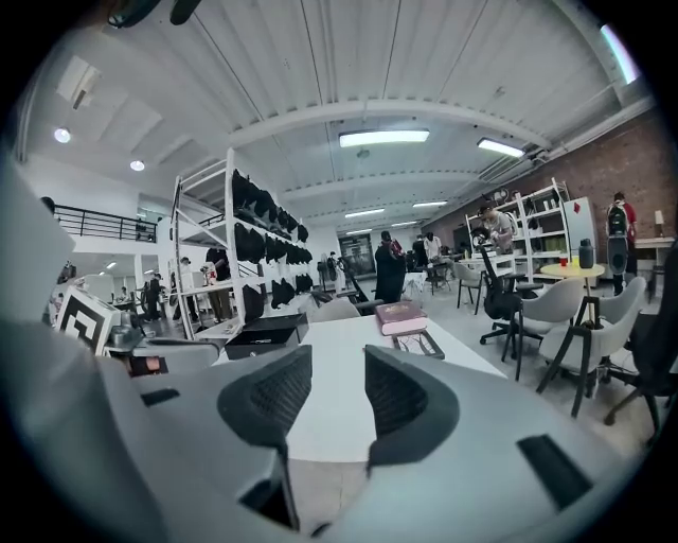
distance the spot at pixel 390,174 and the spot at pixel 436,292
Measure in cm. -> 288
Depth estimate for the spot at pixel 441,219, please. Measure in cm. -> 431
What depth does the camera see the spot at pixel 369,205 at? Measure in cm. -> 431
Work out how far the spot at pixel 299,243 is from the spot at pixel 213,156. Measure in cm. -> 183
